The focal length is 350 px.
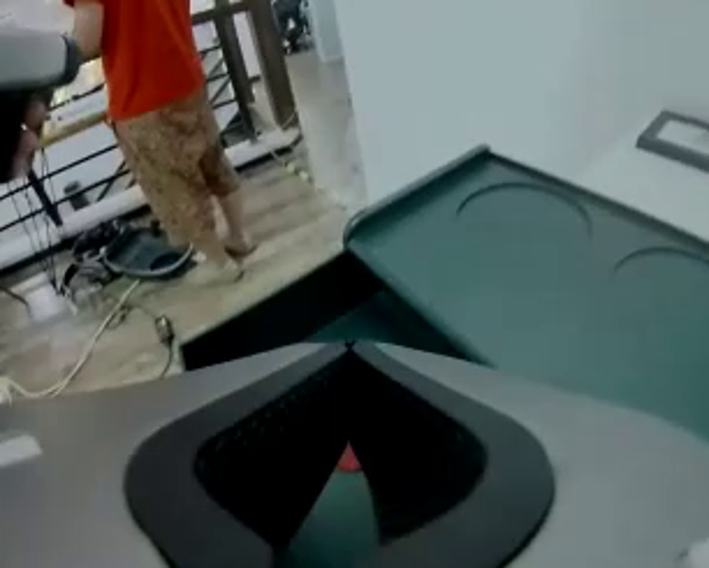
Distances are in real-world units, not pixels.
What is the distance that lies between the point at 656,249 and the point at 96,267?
1962 millimetres

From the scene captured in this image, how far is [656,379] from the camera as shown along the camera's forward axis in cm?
12.4

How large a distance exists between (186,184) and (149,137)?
22.3 cm

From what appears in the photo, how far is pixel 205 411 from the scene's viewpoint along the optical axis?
73 millimetres

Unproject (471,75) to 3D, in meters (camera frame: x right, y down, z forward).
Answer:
(0.246, -0.413, 0.600)

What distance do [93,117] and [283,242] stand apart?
99.1 cm

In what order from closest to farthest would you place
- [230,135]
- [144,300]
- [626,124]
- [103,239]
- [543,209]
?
[543,209] → [626,124] → [144,300] → [103,239] → [230,135]

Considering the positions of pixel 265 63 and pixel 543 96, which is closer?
pixel 543 96

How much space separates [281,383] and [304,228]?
5.219 feet

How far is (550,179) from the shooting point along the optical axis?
0.692 ft

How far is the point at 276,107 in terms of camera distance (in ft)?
6.916

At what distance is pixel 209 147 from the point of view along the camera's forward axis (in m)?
1.131

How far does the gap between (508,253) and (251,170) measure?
2.214 m

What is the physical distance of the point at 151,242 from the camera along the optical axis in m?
1.601

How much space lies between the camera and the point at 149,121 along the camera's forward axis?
0.892 m

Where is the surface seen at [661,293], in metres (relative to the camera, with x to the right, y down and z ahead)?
(0.149, 0.015, 0.144)

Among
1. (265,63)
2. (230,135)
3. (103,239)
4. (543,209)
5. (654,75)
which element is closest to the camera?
(543,209)

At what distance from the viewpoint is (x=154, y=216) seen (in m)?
1.907

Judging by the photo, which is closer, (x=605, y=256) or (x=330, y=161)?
(x=605, y=256)

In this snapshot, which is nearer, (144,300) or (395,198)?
(395,198)

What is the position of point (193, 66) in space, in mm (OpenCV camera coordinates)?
(-522, -653, 888)

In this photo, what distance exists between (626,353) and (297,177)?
2012 millimetres

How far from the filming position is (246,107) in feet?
7.227
